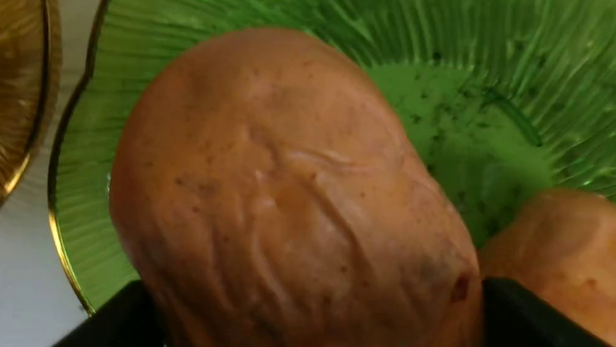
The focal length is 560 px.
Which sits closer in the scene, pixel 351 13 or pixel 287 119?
pixel 287 119

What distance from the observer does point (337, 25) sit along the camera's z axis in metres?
0.210

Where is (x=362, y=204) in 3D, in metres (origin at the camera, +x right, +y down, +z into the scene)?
(0.009, 0.005, 0.089)

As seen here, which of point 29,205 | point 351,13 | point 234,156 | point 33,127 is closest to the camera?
point 234,156

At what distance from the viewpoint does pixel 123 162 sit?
0.313 ft

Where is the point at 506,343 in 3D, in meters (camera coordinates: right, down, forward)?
(0.036, 0.031, 0.103)

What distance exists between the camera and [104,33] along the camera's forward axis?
0.205 m

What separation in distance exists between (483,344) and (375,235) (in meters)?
0.040

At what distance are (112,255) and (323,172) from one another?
0.157 m

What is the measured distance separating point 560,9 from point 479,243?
0.280ft

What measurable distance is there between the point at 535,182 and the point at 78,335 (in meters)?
0.165

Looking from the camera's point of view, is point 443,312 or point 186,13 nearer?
point 443,312

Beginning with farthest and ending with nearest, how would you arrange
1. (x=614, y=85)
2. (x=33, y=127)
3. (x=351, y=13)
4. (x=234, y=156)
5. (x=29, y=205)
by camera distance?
(x=29, y=205), (x=33, y=127), (x=351, y=13), (x=614, y=85), (x=234, y=156)

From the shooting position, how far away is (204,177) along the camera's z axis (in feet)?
0.289

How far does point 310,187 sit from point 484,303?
48 mm

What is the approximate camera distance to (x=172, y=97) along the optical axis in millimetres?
97

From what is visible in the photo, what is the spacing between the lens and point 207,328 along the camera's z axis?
0.302 feet

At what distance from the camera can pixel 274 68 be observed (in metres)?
0.094

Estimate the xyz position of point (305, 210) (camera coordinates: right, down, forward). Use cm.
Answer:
(0.0, 0.6, 8.7)

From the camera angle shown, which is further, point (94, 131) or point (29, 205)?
point (29, 205)

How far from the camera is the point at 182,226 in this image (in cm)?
8.8

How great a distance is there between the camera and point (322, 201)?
0.284ft
